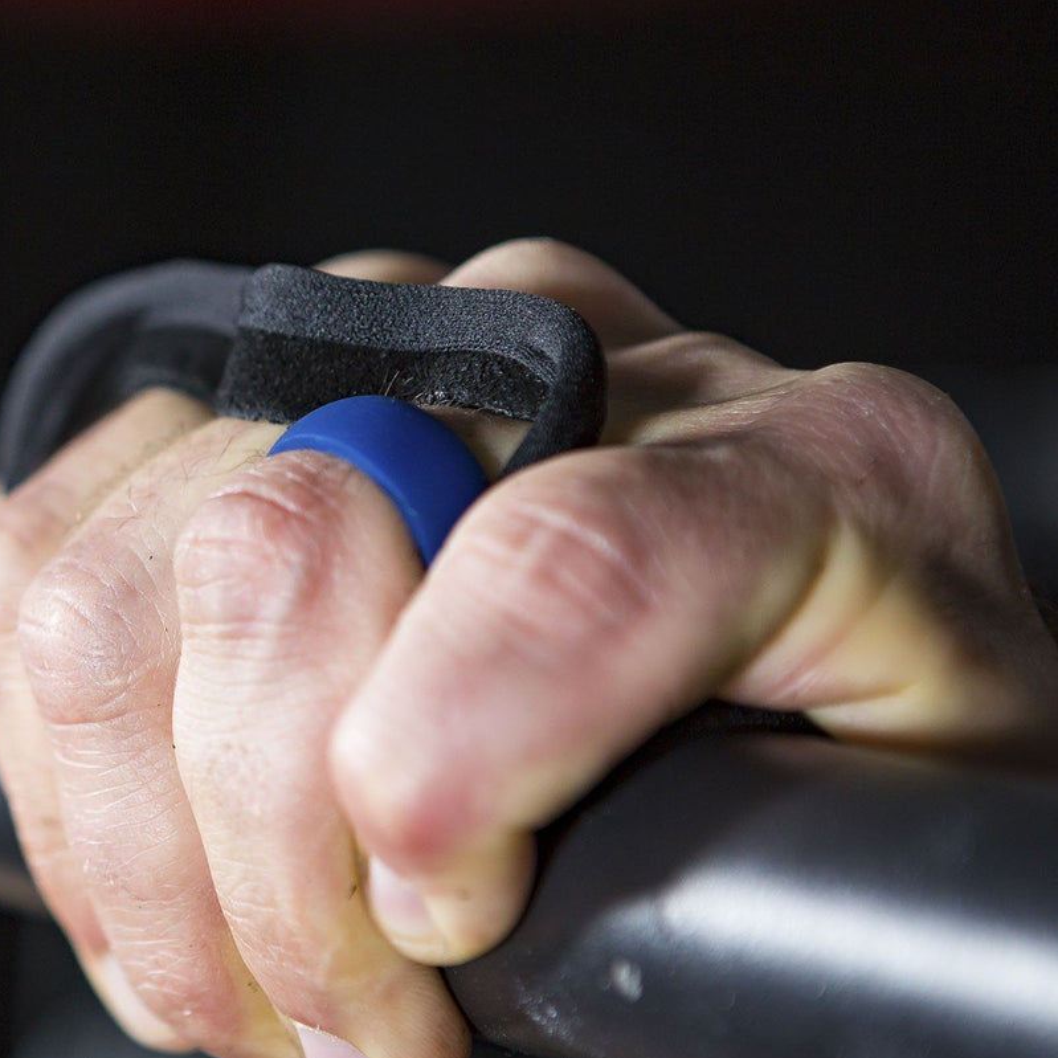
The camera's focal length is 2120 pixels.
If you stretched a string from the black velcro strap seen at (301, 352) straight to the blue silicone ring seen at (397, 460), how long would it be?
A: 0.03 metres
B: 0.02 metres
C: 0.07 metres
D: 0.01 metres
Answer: A
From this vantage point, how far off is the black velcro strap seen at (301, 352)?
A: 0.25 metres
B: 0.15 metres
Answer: A
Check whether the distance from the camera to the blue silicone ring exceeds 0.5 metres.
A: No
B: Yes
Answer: A
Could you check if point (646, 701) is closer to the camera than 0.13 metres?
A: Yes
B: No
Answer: B
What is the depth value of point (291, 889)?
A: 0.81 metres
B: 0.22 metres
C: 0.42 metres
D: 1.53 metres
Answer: B
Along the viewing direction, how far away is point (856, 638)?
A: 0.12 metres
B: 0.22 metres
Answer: B
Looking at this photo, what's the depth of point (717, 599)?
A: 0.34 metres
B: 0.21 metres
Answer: B
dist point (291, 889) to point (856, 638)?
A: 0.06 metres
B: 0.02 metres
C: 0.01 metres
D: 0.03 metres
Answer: A
